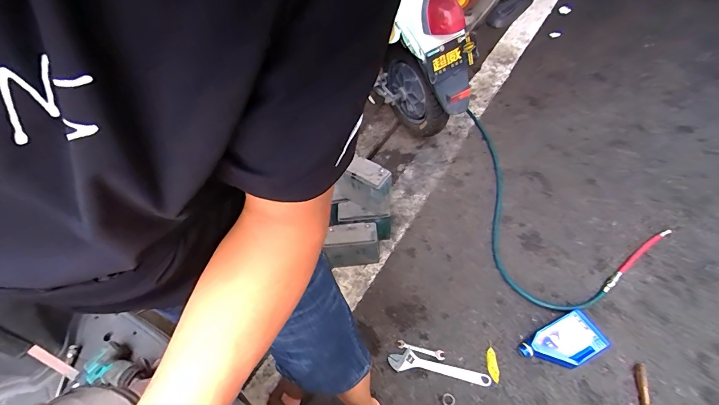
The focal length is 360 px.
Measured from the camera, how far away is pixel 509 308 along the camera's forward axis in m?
1.136

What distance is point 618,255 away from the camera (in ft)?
3.876

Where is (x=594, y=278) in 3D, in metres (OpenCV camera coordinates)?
(0.763, 0.246, 1.156)

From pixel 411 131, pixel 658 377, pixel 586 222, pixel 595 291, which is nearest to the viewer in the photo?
pixel 658 377

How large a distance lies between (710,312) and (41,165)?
152.8cm

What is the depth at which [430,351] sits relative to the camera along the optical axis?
107.6cm

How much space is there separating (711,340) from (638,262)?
0.263m

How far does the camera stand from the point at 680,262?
3.779 feet

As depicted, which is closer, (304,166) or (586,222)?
(304,166)

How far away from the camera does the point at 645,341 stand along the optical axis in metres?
1.024

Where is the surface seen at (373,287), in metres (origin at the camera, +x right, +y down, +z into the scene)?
(0.047, 0.295, 1.234)

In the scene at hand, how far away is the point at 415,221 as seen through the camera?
1362 millimetres

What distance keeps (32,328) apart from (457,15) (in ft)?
4.447

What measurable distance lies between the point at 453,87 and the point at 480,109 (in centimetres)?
57.9

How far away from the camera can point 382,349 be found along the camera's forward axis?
43.37 inches

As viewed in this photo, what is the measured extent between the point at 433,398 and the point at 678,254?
0.931m

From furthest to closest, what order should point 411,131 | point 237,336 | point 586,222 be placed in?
point 411,131 > point 586,222 > point 237,336

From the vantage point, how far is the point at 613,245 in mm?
1209

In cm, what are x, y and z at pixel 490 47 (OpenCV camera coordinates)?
(69.7, -82.2, 189.4)

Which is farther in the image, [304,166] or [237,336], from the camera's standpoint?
[237,336]

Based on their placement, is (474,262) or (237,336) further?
(474,262)

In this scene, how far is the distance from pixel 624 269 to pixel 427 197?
2.225 feet

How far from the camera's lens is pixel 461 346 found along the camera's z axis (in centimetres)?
108.6
